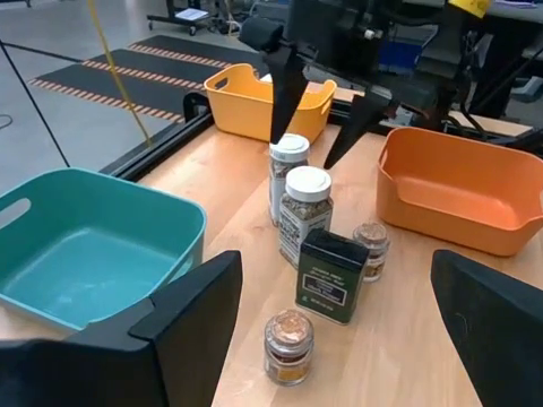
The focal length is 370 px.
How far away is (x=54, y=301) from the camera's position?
0.371 m

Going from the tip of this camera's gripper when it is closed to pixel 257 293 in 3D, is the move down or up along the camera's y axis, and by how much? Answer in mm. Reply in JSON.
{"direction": "down", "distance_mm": 73}

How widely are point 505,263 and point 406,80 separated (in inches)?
10.69

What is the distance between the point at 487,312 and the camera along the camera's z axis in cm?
7.6

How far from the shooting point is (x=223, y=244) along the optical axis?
0.434 metres

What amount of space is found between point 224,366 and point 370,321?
0.144 m

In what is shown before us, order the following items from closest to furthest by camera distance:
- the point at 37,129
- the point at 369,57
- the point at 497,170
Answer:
1. the point at 369,57
2. the point at 497,170
3. the point at 37,129

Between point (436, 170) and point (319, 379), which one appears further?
point (436, 170)

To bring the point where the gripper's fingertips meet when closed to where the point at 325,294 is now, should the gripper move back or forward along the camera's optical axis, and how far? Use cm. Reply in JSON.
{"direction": "forward", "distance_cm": 22.9}

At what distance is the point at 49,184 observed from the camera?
0.406 metres

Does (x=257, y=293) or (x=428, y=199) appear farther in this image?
(x=428, y=199)

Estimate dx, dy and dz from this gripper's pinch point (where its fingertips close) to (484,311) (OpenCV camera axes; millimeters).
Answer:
(28, 4, -32)

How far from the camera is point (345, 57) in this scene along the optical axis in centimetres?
30.0

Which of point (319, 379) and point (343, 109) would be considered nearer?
point (319, 379)

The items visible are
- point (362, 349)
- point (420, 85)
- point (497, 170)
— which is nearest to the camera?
point (420, 85)

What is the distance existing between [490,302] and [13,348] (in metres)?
0.081

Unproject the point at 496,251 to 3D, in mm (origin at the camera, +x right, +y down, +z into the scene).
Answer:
(266, 57, 412)

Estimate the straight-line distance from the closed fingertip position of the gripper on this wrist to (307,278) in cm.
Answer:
23.5

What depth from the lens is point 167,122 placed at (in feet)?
7.906

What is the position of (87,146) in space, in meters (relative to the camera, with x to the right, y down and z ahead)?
(-1.079, -0.337, 2.238)

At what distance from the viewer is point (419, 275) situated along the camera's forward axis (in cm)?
39.7

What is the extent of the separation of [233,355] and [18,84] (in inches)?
133.24

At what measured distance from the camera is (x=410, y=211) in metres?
0.432

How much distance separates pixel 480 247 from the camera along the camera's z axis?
1.370 feet

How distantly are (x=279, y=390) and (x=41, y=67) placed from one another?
3.706 meters

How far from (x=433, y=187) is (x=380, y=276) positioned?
208 millimetres

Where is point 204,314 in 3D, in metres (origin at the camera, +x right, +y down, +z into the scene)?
(-0.014, 0.023, 0.077)
